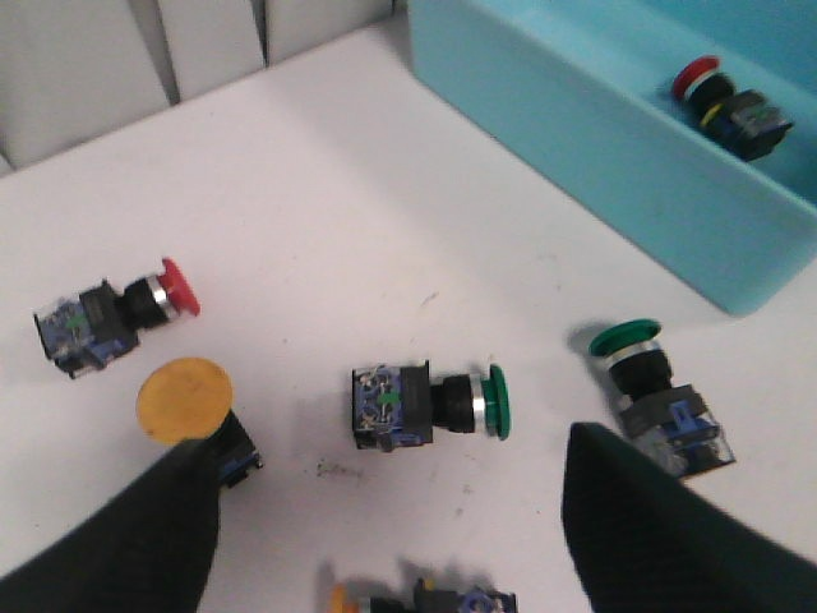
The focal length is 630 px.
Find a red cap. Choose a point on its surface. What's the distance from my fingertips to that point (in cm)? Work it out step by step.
Where the fingertips would meet: pixel (406, 459), depth: about 11.6 cm
Red cap: pixel (183, 299), depth: about 31.3 cm
Ahead = object depth - fingertip depth = 31.3 - 11.6 = 19.7 cm
Right of the fingertips: about -11.2 cm
Down from the fingertips: about -2.4 cm
Total distance = sqrt(ahead^2 + right^2 + down^2) = sqrt(19.7^2 + (-11.2)^2 + (-2.4)^2) = 22.8 cm
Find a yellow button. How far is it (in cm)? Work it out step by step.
Position in the image: (185, 399)
Edge pixels: (137, 409), (231, 390)
Size in the image = sqrt((231 - 137)^2 + (409 - 390)^2) = 96 px
Real size: about 3.4 cm
Distance from the camera = focal length * real size / size in the image = 630 * 3.4 / 96 = 22.3 cm
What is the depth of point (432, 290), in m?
0.35
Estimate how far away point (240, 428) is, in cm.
27.0
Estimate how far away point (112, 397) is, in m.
0.31
